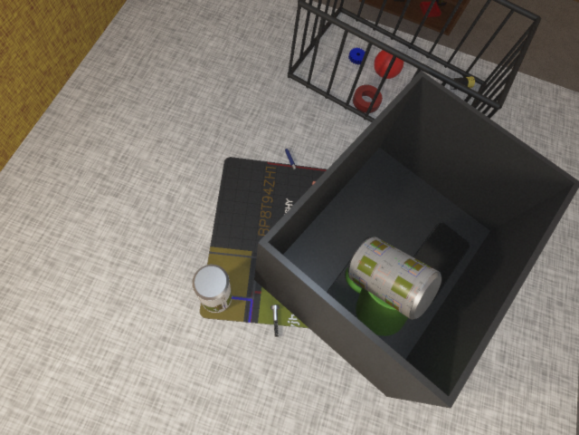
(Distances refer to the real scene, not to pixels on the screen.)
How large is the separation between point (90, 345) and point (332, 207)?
1.604 ft

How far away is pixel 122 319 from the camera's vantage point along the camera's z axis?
0.655m

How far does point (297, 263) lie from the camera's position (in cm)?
71.8

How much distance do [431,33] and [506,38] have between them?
0.465m

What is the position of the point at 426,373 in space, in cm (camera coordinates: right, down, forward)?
(19.6, 22.4, 55.4)

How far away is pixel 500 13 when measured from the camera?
238.2 cm

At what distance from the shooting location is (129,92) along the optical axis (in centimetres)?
82.1

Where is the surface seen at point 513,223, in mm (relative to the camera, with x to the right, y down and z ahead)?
(403, 11, 696)

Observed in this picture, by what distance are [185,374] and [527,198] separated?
650 mm

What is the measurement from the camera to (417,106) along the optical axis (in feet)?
2.240

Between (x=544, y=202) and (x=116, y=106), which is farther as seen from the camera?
(x=116, y=106)

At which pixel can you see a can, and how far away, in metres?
[213,287], 0.555 metres

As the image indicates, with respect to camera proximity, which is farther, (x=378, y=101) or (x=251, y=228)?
(x=378, y=101)

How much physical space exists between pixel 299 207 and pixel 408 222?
33.7 cm

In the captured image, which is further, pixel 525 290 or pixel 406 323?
pixel 525 290

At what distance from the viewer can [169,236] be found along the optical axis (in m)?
0.717

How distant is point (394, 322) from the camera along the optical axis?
0.606 m

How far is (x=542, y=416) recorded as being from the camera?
0.670m
